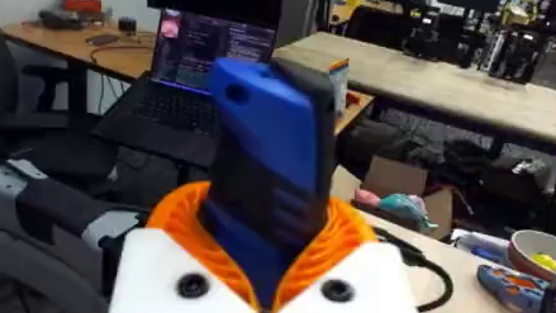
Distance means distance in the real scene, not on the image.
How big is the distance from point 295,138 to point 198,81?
1.034 m

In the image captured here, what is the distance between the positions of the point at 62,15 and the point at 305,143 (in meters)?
2.223

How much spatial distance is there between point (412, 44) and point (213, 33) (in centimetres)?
176.9

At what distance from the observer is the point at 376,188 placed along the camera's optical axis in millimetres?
1174

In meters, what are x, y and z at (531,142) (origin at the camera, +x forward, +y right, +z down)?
(1.876, 0.993, -0.055)

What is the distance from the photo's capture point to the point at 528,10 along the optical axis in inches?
168.81

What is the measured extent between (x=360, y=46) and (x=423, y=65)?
38.1 centimetres

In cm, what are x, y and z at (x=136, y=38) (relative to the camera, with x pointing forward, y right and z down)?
(212.2, -65.9, -54.8)

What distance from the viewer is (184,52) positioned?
1.153 m

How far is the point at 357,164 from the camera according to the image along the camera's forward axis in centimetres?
242.6

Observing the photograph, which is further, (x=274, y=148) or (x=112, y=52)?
(x=112, y=52)

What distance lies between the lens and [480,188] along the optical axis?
103.78 inches

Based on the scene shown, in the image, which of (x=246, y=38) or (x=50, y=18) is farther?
(x=50, y=18)

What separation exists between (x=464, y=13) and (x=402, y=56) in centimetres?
215.7

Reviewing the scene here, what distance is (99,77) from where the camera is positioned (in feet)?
8.308

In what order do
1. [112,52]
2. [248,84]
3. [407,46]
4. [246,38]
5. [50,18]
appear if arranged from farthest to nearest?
[407,46] > [50,18] > [112,52] > [246,38] > [248,84]

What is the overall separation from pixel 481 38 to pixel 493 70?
4.378 ft

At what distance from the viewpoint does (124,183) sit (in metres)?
2.246

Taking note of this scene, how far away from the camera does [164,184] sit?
230.1 cm

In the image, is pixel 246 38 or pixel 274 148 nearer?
pixel 274 148

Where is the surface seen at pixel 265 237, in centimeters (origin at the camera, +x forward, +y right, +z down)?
(17.0, -0.5, 3.0)

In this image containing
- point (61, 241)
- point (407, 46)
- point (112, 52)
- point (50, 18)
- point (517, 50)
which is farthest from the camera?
point (407, 46)

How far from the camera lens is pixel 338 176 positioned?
3.689 feet
